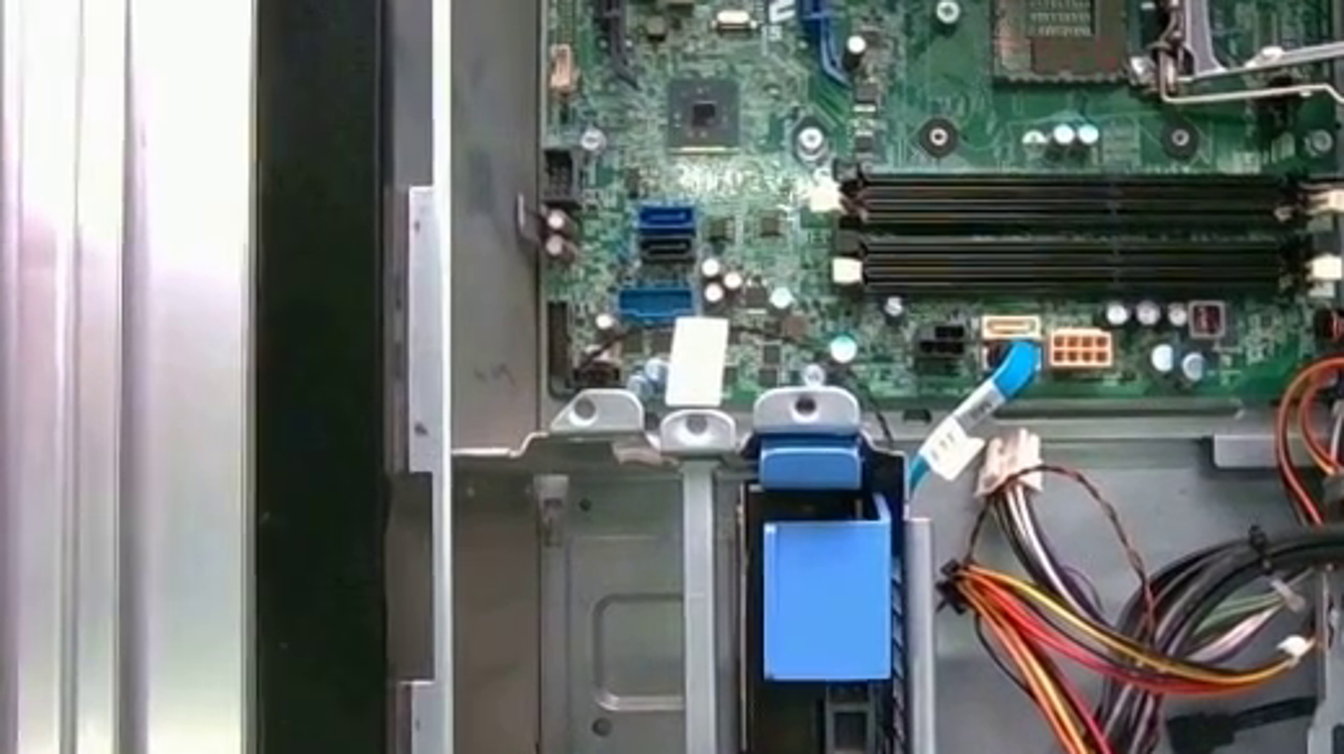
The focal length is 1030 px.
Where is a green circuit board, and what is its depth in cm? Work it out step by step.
Pixel: (718, 115)
Opposite edges: (545, 119), (1334, 119)
Size in pixels = 1334 - 545 = 789 px
True size ≈ 24.4 cm
Depth = focal length × true size / size in pixels = 1030 × 24.4 / 789 = 31.9 cm
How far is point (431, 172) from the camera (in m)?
0.160
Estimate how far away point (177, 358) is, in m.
0.325
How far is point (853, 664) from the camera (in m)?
0.169
